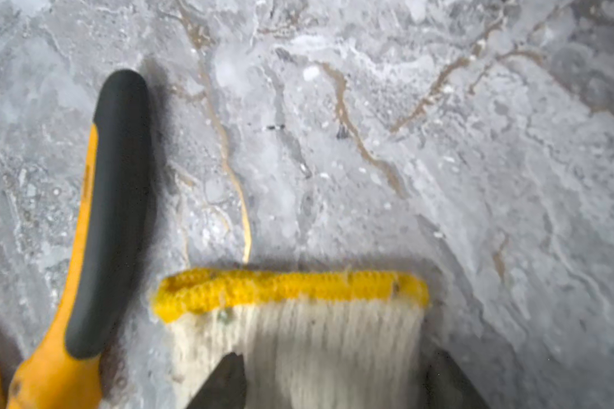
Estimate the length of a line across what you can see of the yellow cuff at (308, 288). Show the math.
Actual size ≈ 7.4 cm
Edges: (153, 298), (424, 282)
Size in pixels = √((424 - 153)² + (298 - 282)²) = 271 px
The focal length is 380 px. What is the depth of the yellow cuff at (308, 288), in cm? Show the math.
Distance = focal length × actual size / size in pixels = 380 × 7.4 / 271 = 10.4 cm
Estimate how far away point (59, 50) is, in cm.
14.5
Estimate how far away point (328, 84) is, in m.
0.115
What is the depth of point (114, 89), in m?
0.120
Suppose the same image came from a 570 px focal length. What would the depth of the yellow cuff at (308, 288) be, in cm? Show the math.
Distance = focal length × actual size / size in pixels = 570 × 7.4 / 271 = 15.6 cm
